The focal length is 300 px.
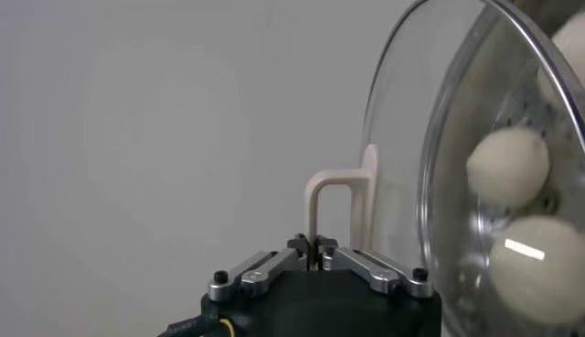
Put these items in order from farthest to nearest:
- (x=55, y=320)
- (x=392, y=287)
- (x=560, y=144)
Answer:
(x=55, y=320), (x=560, y=144), (x=392, y=287)

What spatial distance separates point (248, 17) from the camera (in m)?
0.49

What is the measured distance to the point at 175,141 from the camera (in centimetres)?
52.4

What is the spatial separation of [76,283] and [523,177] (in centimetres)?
73.7

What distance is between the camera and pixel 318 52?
19.60 inches

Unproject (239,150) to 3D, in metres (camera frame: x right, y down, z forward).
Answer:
(-0.098, -0.036, 0.525)

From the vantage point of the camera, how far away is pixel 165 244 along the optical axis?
560 millimetres

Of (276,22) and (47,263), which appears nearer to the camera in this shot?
(276,22)

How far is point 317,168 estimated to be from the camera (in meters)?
0.53

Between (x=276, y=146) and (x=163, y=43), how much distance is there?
0.838 ft

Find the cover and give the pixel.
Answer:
[430,156]

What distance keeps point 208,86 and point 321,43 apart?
0.660 feet

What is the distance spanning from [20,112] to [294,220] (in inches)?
20.44

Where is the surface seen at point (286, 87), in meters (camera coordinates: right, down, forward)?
(-0.015, -0.141, 0.506)

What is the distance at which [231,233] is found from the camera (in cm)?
55.5

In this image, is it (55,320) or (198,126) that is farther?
(55,320)

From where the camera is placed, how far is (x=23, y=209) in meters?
0.55

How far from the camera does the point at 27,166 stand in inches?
21.18
